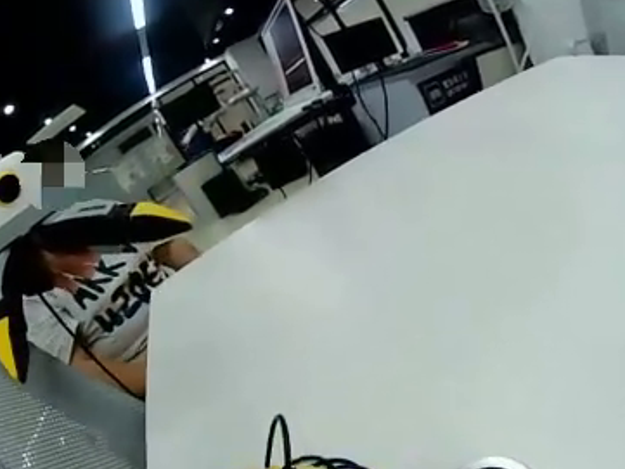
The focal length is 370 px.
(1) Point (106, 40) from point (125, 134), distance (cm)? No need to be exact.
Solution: 189 cm.
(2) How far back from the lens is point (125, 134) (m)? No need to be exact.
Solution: 4.87 m.
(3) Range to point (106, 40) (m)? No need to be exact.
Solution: 3.20 m.
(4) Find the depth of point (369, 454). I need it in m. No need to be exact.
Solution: 0.15 m.
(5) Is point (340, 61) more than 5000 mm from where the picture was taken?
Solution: No.
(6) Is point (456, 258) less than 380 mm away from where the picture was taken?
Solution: Yes.
